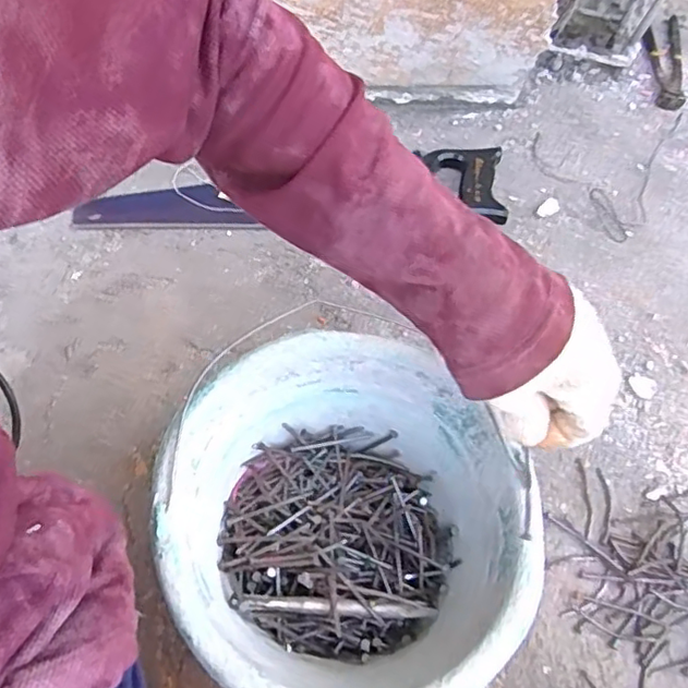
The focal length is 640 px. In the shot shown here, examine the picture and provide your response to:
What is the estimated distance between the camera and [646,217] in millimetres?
833

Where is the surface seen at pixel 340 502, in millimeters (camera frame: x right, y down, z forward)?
(-4, 132, 555)

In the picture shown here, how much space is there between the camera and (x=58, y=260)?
72.8 centimetres

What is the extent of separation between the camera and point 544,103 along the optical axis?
0.911 metres

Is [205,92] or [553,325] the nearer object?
[205,92]

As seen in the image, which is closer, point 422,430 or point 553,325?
point 553,325

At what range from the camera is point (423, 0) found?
0.721 m

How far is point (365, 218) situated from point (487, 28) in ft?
1.801

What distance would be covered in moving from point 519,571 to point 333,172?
0.961 ft

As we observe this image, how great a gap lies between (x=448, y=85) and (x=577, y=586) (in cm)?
60.1

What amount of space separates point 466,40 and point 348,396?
491mm

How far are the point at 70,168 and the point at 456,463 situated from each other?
40.1 centimetres

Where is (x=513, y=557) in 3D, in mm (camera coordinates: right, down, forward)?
(113, 144, 462)

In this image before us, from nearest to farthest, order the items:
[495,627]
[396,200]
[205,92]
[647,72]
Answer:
[205,92], [396,200], [495,627], [647,72]

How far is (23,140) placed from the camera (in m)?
0.218

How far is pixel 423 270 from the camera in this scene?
34.4 centimetres

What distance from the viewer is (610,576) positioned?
0.612 metres

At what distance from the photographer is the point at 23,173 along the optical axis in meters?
0.222

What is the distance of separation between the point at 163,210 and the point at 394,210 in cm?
52.4

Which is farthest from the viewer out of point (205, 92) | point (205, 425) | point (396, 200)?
point (205, 425)

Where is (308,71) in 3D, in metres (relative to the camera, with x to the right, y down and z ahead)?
(-0.018, -0.135, 0.307)

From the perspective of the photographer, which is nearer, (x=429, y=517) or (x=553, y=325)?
(x=553, y=325)

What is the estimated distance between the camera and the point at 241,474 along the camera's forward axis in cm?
56.6
